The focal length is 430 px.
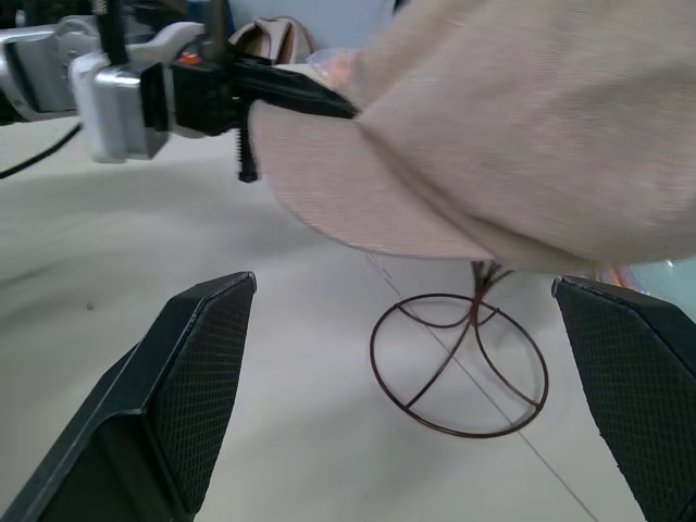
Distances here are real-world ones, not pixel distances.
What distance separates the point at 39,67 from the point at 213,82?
0.409 feet

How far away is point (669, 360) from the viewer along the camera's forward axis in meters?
0.065

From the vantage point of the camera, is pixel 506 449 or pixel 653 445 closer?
pixel 653 445

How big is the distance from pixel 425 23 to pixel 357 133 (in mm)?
60

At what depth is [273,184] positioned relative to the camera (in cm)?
20.9

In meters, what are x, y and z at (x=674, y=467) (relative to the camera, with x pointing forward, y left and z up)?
(0.064, -0.050, -0.031)

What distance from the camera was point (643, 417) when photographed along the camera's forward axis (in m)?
0.071

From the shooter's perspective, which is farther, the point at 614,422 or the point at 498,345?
the point at 498,345

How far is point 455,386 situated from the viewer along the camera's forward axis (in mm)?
363

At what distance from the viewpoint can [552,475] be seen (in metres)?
0.316

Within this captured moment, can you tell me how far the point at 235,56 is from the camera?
24.3 cm

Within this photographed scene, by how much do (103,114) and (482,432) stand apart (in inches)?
13.01

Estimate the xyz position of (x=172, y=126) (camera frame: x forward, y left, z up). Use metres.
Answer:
(0.241, 0.095, 0.075)

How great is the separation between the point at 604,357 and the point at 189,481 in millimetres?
78

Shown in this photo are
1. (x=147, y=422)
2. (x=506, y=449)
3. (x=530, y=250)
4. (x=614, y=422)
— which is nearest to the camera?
(x=147, y=422)

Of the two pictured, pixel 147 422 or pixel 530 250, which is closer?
pixel 147 422

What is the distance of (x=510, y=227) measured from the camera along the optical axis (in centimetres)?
17.6

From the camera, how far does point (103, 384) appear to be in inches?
2.39

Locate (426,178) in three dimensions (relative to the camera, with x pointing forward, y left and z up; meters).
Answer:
(0.194, -0.038, 0.036)

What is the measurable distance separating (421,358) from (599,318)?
30.4 centimetres

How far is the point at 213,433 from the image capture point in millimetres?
76

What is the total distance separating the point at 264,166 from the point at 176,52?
87 millimetres

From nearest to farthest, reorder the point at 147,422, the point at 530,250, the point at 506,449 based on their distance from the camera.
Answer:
1. the point at 147,422
2. the point at 530,250
3. the point at 506,449
